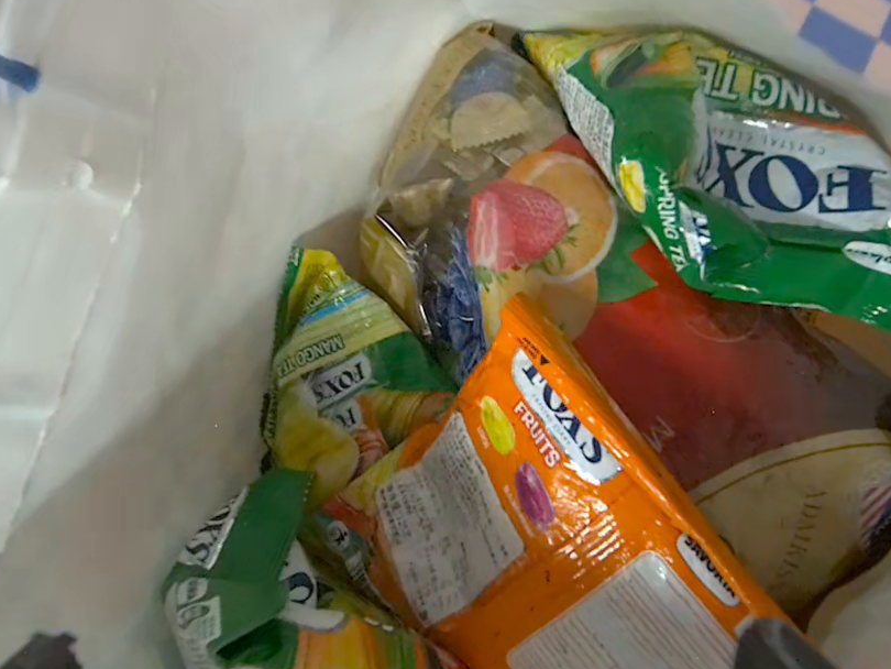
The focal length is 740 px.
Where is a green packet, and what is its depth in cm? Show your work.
Pixel: (782, 214)
Endpoints: (659, 247), (849, 107)
Span in the image = sqrt((849 - 659)^2 + (247 - 107)^2) = 236 px
True span ≈ 8.1 cm
Distance = focal length * true span / span in the image = 740 * 8.1 / 236 = 25.4 cm
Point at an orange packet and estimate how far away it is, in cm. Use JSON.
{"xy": [526, 535], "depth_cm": 23.0}
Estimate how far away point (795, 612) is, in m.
0.246
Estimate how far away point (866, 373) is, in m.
0.249
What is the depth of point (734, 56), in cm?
25.3
